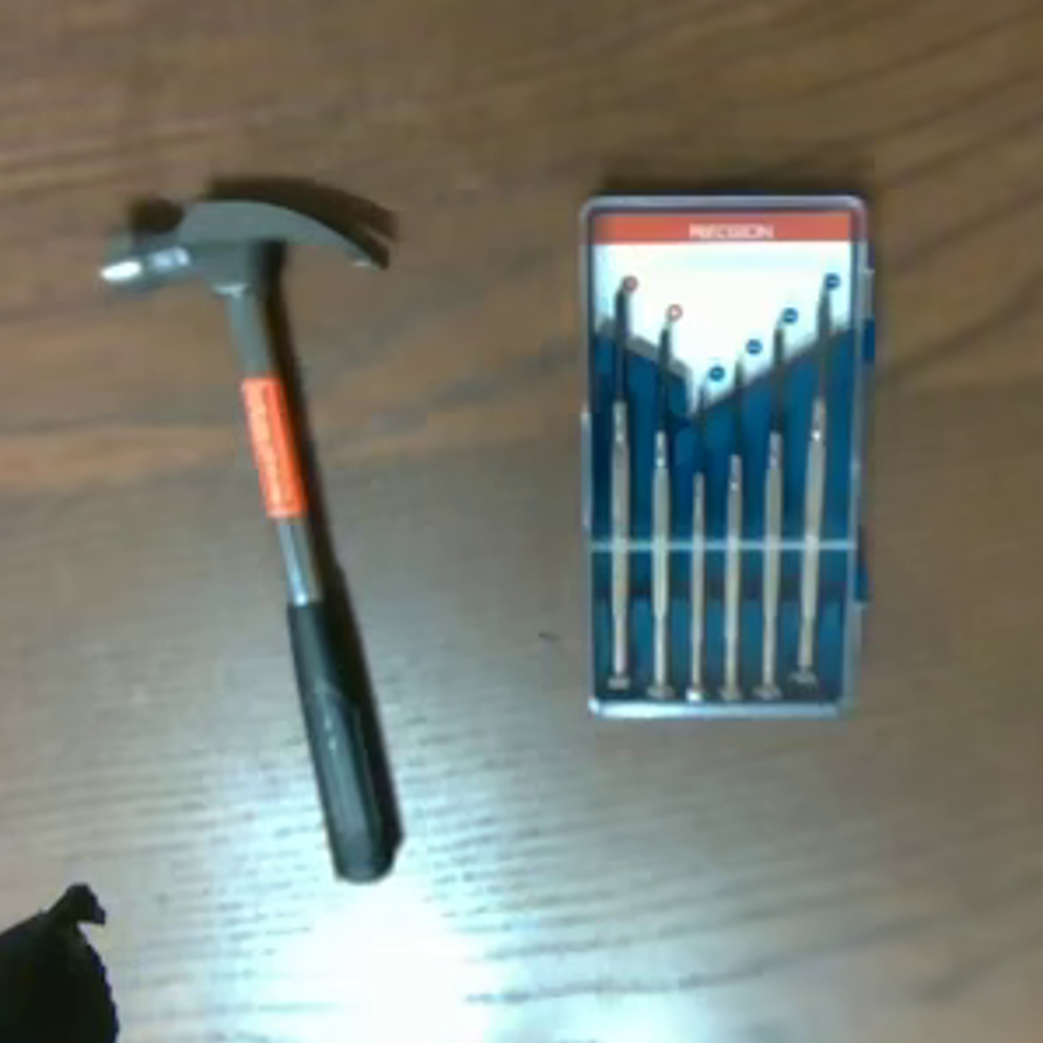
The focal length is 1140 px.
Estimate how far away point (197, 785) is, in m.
0.32
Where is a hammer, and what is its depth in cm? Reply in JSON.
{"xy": [218, 250], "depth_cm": 27.4}
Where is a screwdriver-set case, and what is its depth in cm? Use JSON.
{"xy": [726, 278], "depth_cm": 28.5}
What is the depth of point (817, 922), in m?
0.33
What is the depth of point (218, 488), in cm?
30.2
